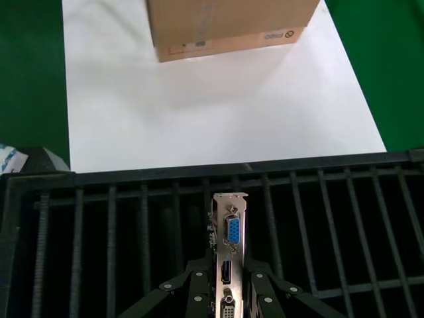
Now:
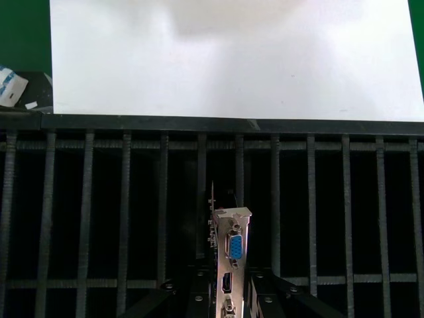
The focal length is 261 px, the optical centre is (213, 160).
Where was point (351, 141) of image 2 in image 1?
[325, 173]
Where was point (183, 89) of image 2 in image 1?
[179, 145]
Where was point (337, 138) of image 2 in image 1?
[314, 172]
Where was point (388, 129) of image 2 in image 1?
[351, 160]
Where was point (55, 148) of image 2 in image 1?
[83, 202]
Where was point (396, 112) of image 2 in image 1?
[358, 148]
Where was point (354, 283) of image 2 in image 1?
[350, 294]
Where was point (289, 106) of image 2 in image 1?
[271, 151]
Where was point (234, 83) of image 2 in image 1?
[222, 137]
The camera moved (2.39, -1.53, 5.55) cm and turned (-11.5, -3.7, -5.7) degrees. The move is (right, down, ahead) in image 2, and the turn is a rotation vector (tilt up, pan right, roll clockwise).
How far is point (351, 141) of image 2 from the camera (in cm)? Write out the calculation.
Match in image 1: (325, 173)
Lens distortion: small
Corrected for the turn = (325, 173) rotated by (11.5, 3.7, 5.7) degrees = (347, 132)
Shift in y = 132 - 141 = -9 px, too small to triangulate
Estimated depth ≈ 28.7 cm
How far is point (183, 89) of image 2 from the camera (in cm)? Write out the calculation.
Match in image 1: (179, 145)
Lens distortion: small
Corrected for the turn = (179, 145) rotated by (11.5, 3.7, 5.7) degrees = (200, 89)
Shift in x = 200 - 183 = 17 px
Pixels from centre = 200 - 213 = -13 px
Depth = (focal length * move right - pixels from centre * move ahead) / shift = (261 * 2.39 - (-13) * 5.55) / 17 = (623.79 - (-72.15)) / 17 = 695.94 / 17 = 40.9 cm
